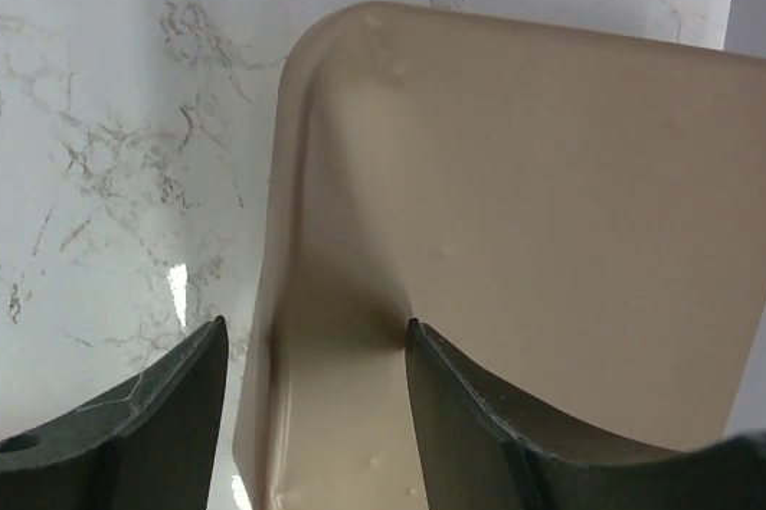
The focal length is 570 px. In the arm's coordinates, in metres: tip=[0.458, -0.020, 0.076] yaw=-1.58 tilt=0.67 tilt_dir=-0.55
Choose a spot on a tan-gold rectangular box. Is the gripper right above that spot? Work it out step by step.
Tan-gold rectangular box: at (540, 198)
Spot straight below the gripper: (314, 334)
Error right in the image ~ 0.063 m
Error up in the image ~ 0.034 m
Image right, in the arm's axes = (cos(yaw), sin(yaw)) = (cos(-1.58), sin(-1.58)) = (-0.009, -1.000)
Image up, in the arm's axes = (-sin(yaw), cos(yaw)) = (1.000, -0.009)
Move = error right * image right + error up * image up = 0.063 * (-0.009, -1.000) + 0.034 * (1.000, -0.009) = (0.033, -0.063) m
Goal = tip + move = (0.458, -0.020) + (0.033, -0.063) = (0.491, -0.083) m
Distance to move = sqrt(0.033**2 + (-0.063)**2) = 0.071 m
Lined up (within 0.02 m)? 0.071 >= 0.02, so no
